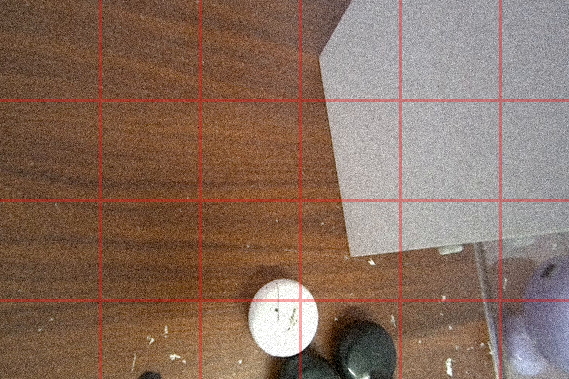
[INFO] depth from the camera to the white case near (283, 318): 0.17 metres
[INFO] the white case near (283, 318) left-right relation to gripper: right
